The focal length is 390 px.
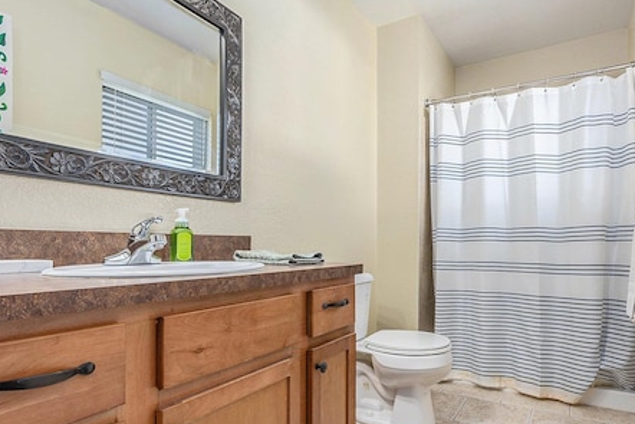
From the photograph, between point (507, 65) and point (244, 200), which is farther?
point (507, 65)

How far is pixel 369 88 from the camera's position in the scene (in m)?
2.66

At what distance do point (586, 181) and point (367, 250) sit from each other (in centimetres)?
133

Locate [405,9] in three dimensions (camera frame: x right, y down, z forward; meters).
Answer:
(0.56, -1.26, 2.52)

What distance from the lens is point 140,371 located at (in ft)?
2.33

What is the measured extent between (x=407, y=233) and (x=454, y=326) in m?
0.68

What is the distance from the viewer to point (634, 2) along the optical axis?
228 centimetres

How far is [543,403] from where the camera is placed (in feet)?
6.83

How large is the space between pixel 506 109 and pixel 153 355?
2405mm

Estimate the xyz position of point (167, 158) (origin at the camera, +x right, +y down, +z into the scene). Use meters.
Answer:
(-0.50, -0.17, 1.41)

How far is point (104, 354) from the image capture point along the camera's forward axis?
2.13 feet

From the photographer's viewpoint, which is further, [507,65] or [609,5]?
[507,65]

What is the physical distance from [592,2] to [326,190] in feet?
6.47

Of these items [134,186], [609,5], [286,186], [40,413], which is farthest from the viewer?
[609,5]

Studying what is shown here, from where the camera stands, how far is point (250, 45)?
1.75 metres

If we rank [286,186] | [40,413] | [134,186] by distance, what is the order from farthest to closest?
[286,186] → [134,186] → [40,413]

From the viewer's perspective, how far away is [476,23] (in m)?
2.61

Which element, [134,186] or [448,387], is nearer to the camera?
[134,186]

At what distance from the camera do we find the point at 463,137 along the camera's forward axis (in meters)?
2.54

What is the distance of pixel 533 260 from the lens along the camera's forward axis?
222 cm

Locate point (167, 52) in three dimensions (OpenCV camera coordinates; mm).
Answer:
(-510, -544, 1456)

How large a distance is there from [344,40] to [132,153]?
5.10 feet

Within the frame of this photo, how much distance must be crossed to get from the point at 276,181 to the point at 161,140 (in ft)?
1.84
